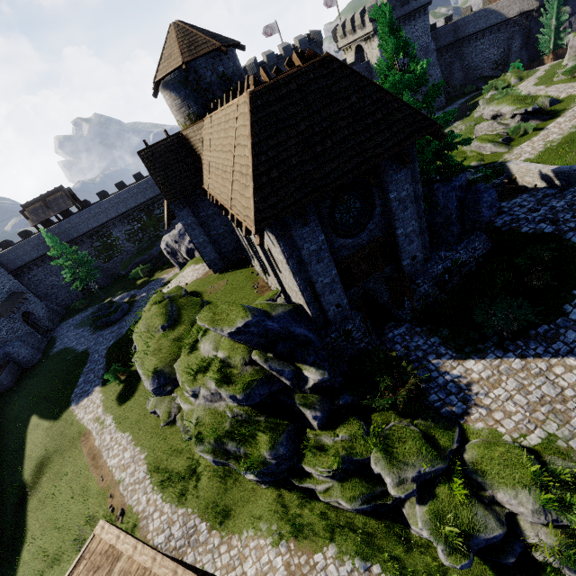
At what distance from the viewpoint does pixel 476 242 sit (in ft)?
42.2

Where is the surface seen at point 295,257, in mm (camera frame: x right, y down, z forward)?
(267, -1053, 10055)

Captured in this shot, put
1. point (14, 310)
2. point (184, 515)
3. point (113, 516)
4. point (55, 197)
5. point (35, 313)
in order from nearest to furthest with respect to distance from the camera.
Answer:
point (184, 515), point (113, 516), point (14, 310), point (35, 313), point (55, 197)

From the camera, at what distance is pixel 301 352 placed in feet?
35.6

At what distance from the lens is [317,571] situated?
9.80m

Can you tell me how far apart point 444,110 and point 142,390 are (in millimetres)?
58411

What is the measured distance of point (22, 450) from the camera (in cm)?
2209

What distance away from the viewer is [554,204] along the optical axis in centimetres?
1329

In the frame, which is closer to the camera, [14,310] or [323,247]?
[323,247]

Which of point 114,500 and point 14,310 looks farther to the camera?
point 14,310

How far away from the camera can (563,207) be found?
1295 cm

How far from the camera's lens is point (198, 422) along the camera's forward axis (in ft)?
40.6

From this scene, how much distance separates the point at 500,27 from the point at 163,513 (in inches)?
2846

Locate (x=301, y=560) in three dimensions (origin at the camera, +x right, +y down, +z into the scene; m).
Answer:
(0.49, 9.63, 10.19)

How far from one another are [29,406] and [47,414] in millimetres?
3878

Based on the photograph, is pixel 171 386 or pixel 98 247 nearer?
pixel 171 386

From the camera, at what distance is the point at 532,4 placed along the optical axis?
4203 centimetres

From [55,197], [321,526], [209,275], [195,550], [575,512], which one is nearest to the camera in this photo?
[575,512]

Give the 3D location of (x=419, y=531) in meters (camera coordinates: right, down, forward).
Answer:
(4.09, 7.55, 8.94)

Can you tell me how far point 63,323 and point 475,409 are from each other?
153 ft

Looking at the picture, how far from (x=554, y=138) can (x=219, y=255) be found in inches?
1038

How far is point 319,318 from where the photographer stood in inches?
457

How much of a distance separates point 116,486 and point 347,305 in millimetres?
16010
